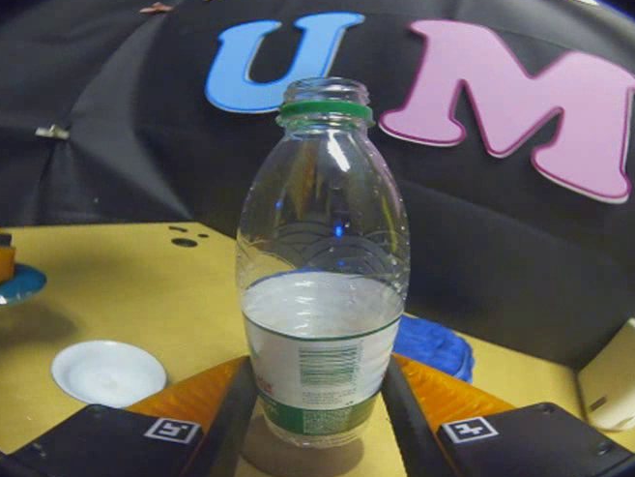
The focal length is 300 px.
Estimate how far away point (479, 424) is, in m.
0.067
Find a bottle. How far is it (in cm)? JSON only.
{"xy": [324, 221], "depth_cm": 8.9}
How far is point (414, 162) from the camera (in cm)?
40.4
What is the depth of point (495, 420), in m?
0.067
